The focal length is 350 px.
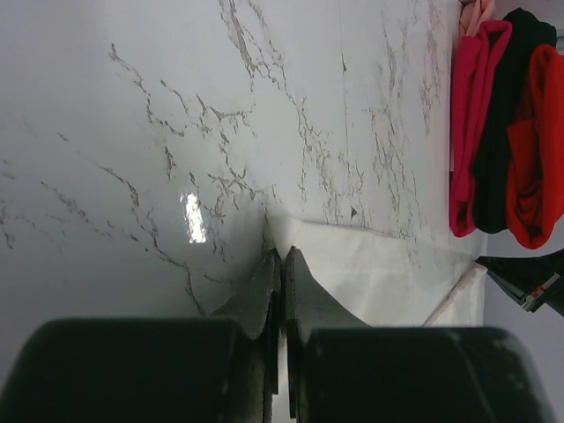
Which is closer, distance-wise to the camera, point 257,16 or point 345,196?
point 257,16

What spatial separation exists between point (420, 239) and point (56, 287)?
0.967 ft

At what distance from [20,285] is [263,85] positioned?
106 mm

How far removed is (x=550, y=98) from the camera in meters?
0.313

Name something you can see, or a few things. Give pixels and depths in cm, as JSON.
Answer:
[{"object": "white cloth", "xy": [380, 273], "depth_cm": 24.2}]

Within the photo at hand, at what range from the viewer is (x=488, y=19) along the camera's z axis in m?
0.356

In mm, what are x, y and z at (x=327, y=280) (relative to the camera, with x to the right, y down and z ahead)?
(22, 36, 185)

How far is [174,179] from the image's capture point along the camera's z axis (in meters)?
0.111

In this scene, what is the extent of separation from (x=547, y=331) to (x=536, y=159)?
507 mm

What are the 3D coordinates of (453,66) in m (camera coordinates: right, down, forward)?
(0.178, -0.157, 0.365)

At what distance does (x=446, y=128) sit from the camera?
363 mm

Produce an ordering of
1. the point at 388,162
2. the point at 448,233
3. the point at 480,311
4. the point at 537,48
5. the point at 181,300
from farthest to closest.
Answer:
the point at 480,311 > the point at 448,233 > the point at 537,48 > the point at 388,162 > the point at 181,300

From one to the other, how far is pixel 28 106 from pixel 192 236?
58 millimetres

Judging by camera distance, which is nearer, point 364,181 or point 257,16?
point 257,16

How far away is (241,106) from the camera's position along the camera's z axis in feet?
0.434

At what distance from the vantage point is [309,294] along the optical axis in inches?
3.67

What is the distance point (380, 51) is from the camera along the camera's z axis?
0.224 metres

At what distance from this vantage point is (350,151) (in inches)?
7.97
